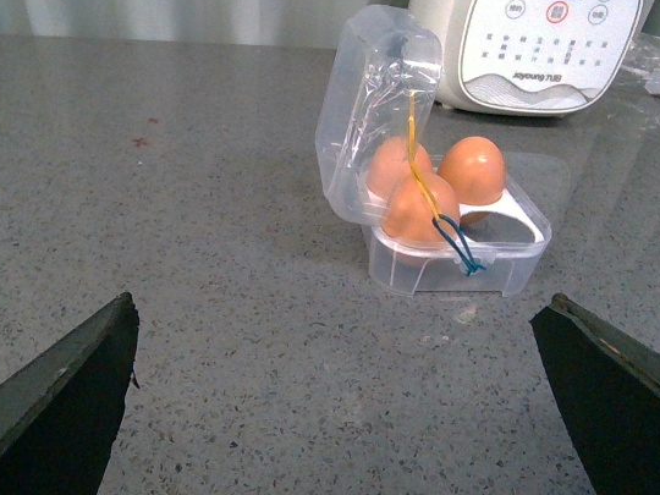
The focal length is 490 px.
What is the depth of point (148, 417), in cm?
19.8
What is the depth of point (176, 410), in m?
0.201
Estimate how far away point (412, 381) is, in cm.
21.8
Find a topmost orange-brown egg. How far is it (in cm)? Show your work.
Location: (473, 164)
Endpoints: (456, 145), (497, 199)
Apparent size = sqrt((497 - 456)^2 + (199 - 145)^2) = 68 px
Actual size ≈ 4.2 cm
Depth = focal length * actual size / apparent size = 490 * 4.2 / 68 = 30.3 cm
